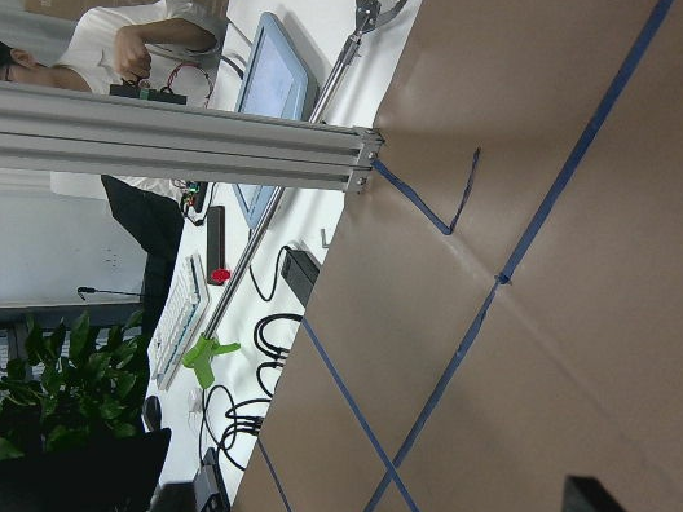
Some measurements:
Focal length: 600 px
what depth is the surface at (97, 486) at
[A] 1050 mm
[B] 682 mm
A

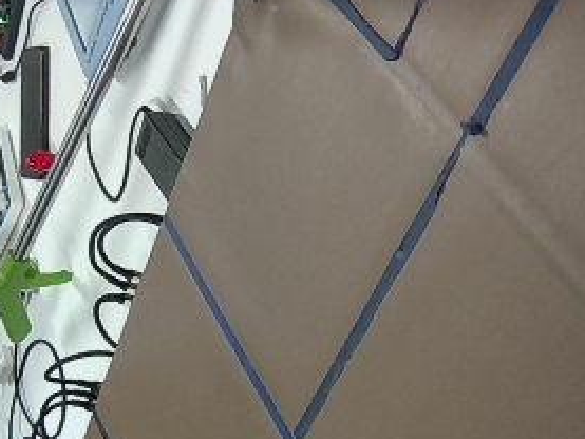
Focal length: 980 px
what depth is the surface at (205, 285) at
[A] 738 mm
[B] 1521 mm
A

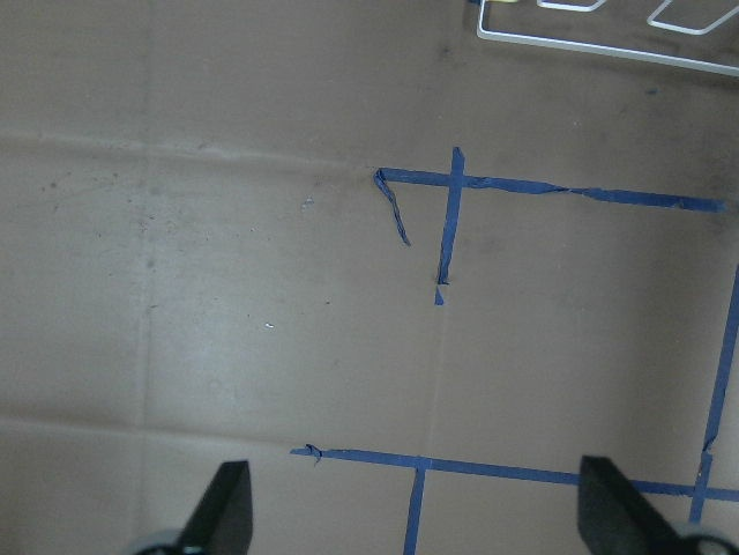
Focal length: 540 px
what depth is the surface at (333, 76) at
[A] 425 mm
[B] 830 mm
A

